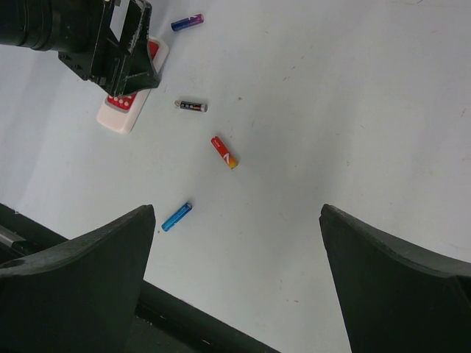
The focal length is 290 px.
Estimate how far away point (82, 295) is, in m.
0.083
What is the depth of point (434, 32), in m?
0.286
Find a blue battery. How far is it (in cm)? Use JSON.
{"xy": [185, 209], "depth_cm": 33.8}
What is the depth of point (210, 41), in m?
0.362
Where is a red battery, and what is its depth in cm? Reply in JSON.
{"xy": [228, 157], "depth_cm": 32.8}
